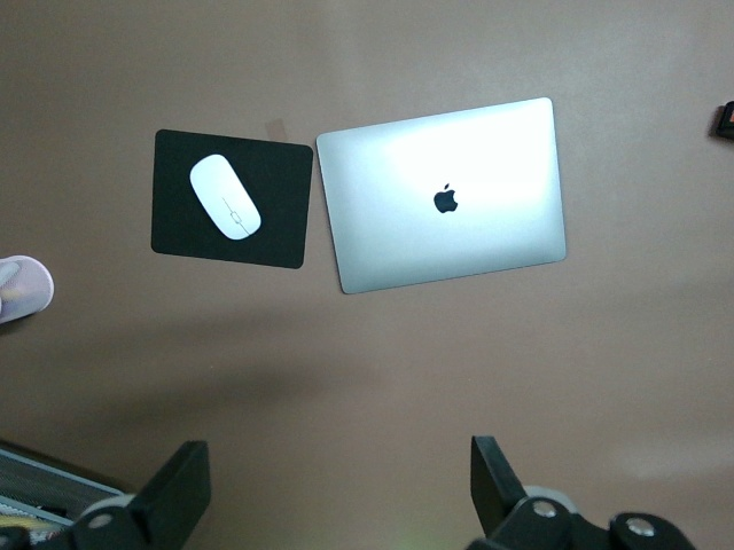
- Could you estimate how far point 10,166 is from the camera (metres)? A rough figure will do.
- About 0.58 metres.
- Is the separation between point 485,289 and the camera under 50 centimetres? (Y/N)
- N.
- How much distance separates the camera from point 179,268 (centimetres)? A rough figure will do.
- About 60 centimetres.
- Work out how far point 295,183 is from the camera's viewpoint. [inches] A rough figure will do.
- About 23 inches.
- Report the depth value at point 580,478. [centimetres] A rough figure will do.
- About 64 centimetres.
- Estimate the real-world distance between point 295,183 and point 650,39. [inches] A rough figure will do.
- About 19 inches.
